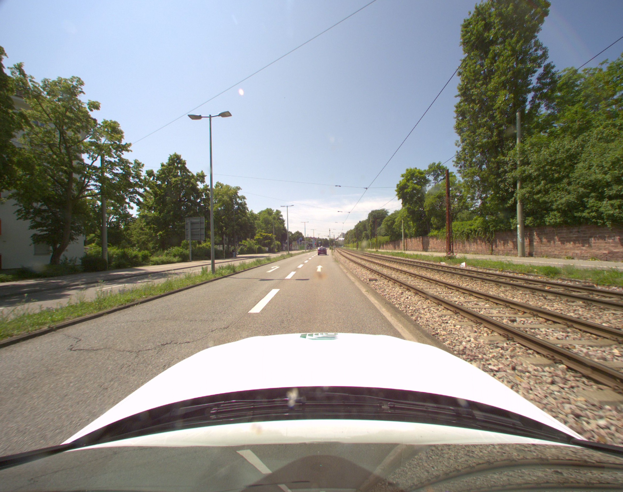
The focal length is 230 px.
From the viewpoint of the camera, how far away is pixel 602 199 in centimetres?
1219

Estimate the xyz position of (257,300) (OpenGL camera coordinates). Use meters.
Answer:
(-1.61, -1.52, -6.41)

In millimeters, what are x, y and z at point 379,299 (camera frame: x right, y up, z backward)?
(1643, -1408, -6010)

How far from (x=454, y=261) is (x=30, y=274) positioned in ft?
89.7

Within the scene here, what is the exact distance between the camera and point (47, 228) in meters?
20.0

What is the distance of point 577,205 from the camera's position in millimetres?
12927

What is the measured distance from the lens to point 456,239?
25886mm

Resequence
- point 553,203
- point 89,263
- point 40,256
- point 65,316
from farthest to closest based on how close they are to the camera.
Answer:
point 40,256
point 89,263
point 553,203
point 65,316

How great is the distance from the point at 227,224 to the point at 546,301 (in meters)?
45.3

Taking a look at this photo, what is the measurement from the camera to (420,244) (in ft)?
120

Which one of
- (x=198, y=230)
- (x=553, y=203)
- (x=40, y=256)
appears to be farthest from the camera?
(x=198, y=230)

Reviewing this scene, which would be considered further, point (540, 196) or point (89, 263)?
point (89, 263)

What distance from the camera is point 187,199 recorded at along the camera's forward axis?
40176mm

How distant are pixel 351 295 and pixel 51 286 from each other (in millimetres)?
14067

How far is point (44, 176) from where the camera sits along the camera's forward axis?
14.2 metres

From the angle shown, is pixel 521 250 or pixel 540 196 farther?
pixel 521 250

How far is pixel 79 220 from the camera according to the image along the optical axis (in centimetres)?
1695

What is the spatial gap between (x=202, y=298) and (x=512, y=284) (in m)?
9.28

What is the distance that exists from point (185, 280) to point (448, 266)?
596 inches

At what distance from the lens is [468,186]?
20.8 metres

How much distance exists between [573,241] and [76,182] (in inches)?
1325

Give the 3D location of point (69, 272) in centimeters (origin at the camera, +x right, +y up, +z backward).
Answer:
(-1742, -197, -1648)
